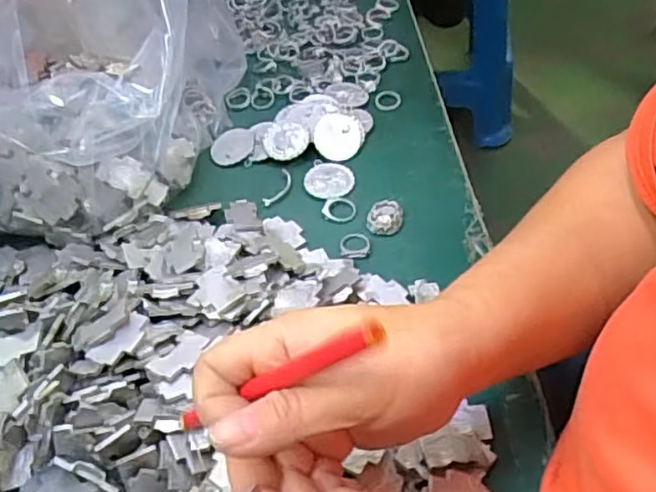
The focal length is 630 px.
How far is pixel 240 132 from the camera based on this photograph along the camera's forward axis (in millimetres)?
512

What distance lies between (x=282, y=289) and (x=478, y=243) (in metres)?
0.14

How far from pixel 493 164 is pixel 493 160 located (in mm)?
10

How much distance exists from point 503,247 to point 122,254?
24.9 cm

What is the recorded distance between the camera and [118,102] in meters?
0.38

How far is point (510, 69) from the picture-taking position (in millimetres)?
1330

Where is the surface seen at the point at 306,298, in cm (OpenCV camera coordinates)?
(-1.3, 3.2, 38.3)

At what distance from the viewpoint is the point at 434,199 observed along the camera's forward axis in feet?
1.50

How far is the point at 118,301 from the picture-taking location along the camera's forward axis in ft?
1.23

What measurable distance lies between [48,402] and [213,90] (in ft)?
1.01

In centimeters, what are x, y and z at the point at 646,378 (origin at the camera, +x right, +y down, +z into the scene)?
(11.3, 4.7, 22.3)

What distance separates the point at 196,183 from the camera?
0.48 metres

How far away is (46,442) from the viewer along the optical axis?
0.33 m

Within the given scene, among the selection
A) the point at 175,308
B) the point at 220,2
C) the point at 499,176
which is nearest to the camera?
the point at 175,308

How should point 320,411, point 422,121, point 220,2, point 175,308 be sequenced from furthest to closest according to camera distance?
point 220,2 → point 422,121 → point 175,308 → point 320,411

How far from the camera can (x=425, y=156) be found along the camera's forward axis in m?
0.49

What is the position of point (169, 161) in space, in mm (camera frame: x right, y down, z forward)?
(-118, -63, 469)

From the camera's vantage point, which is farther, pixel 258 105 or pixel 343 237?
pixel 258 105

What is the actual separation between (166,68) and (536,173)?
1228mm

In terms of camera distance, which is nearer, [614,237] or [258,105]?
[614,237]

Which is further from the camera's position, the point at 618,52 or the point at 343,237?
the point at 618,52

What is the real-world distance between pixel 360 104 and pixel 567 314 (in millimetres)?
292

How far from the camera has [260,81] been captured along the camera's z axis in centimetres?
56.0
